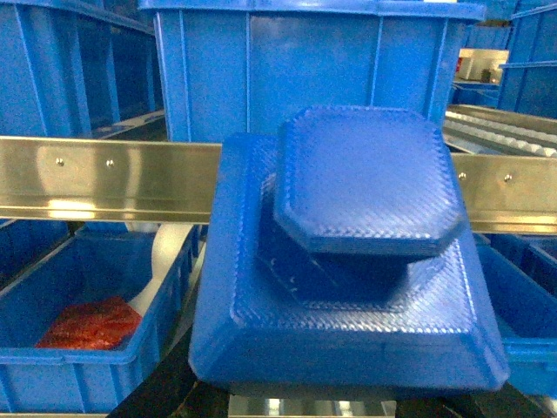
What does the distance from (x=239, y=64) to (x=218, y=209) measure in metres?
0.342

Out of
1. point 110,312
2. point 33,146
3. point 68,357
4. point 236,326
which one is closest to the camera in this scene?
point 236,326

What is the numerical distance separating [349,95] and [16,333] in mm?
865

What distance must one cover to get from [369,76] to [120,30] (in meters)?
0.379

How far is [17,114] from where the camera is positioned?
400mm

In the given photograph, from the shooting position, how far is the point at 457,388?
6.0 centimetres

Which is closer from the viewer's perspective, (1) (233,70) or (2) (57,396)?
(1) (233,70)

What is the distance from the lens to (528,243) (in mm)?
1111

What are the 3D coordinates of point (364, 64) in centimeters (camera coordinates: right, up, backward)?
(8.3, 16.3, -37.2)

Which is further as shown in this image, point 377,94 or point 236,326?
point 377,94

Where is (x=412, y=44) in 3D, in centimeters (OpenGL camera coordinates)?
(13.3, 18.2, -36.6)

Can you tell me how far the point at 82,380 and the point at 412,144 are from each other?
0.747 meters

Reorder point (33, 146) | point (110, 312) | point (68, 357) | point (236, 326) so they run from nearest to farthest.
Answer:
point (236, 326) < point (33, 146) < point (68, 357) < point (110, 312)

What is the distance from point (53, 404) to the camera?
0.652 meters

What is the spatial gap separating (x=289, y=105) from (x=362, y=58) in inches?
3.56

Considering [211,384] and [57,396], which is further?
[57,396]

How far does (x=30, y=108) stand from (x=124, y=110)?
168 mm

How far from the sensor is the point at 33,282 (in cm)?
83.7

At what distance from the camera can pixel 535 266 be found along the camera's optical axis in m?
1.088

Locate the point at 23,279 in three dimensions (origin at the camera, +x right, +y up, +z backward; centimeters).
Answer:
(-59.4, -14.1, -79.5)

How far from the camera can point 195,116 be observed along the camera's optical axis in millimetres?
387

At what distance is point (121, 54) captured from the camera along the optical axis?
0.524m

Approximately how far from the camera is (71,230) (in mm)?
985
